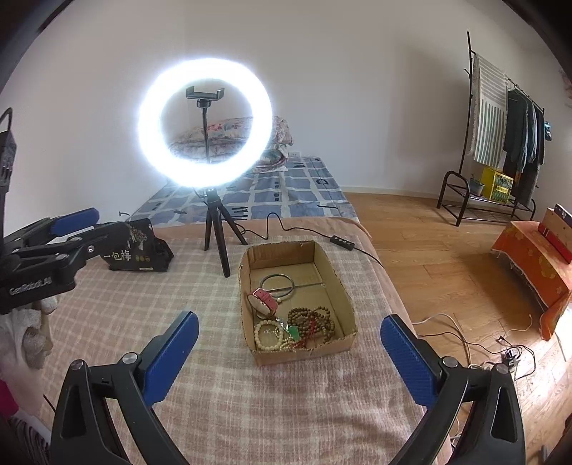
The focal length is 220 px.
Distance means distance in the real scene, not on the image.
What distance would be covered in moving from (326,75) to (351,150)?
25.78 inches

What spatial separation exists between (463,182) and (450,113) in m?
0.653

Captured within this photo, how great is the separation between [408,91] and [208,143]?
1.787m

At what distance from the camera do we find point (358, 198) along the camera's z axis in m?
1.713

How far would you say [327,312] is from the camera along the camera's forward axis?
1.230ft

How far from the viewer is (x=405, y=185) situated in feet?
5.787

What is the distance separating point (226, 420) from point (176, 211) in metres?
0.806

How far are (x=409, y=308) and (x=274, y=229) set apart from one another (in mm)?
646

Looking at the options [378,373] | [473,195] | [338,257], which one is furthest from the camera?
[473,195]

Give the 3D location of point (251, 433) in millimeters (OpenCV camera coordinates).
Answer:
(-51, 262, 226)

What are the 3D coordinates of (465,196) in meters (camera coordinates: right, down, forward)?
(1.355, -0.396, 1.240)

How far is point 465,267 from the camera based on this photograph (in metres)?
0.981

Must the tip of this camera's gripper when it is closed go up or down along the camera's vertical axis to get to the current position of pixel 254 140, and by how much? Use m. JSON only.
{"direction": "up", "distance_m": 0.245}

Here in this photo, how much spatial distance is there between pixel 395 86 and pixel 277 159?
120.5cm

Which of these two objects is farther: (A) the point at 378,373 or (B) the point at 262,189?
(B) the point at 262,189

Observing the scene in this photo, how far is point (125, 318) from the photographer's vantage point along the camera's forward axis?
0.379m

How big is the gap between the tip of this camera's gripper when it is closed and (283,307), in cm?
30.3

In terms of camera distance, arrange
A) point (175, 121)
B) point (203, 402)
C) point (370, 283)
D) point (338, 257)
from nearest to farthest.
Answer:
point (203, 402) < point (370, 283) < point (338, 257) < point (175, 121)

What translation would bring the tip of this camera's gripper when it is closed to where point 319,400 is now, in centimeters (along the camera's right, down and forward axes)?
(4.7, 19.1, 14.1)

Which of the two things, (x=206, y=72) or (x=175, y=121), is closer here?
(x=206, y=72)

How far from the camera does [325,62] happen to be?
118.2 centimetres

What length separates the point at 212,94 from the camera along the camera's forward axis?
0.993 feet

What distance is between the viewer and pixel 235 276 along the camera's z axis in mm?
504

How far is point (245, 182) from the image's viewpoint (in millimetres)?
1098

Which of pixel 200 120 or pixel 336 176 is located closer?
pixel 200 120

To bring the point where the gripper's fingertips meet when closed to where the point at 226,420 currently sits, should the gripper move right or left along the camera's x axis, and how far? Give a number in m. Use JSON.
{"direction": "left", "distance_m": 0.091}

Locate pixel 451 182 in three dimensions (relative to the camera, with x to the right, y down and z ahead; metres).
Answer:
(1.484, -0.597, 1.525)
